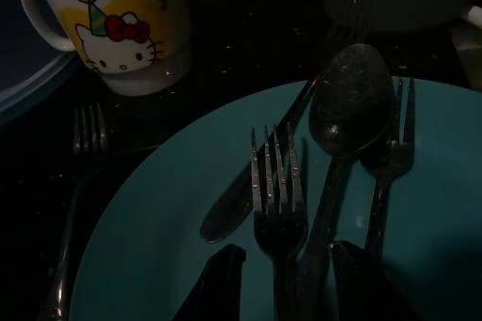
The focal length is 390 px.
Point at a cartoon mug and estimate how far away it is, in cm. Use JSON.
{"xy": [127, 28], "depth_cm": 23.1}
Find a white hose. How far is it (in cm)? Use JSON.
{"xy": [479, 17], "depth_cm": 26.6}
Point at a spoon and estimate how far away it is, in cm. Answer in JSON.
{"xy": [352, 104], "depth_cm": 18.7}
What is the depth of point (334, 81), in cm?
19.9
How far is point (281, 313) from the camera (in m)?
0.142
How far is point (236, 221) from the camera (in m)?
0.179
